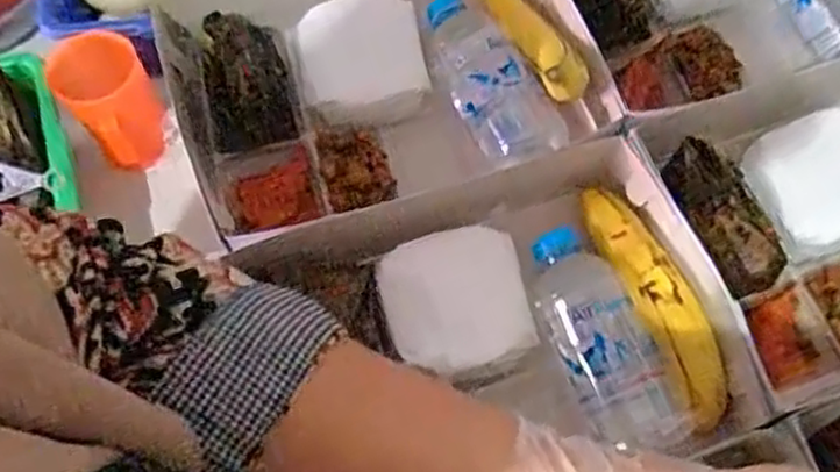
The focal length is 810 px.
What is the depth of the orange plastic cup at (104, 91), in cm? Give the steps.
Opposite edges: (74, 36), (145, 170)
Physical span ≈ 15.3 cm
Apparent span = sqrt((145 - 74)^2 + (170 - 36)^2) = 152 px
Depth = focal length * physical span / apparent span = 810 * 15.3 / 152 = 81.5 cm
